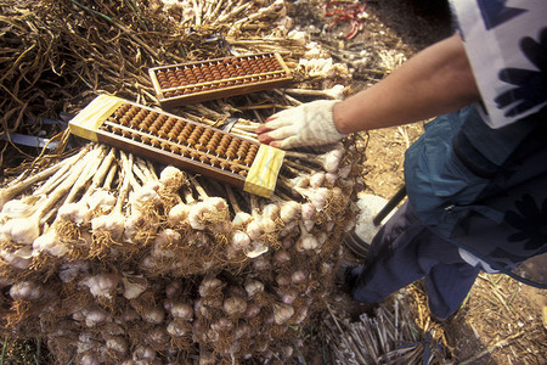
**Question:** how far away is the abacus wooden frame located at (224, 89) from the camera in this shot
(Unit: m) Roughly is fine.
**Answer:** The camera is 0.78 m from the abacus wooden frame located at (224, 89).

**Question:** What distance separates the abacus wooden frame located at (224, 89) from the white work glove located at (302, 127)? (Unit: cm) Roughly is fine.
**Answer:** Just about 18 cm.

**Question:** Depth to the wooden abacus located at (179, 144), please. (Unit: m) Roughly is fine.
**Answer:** About 0.69 m from the camera.

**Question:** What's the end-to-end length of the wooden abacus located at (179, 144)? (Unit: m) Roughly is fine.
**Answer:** My estimate is 0.38 m.

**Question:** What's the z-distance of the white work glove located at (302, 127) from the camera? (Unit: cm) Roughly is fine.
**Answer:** That's 73 cm.

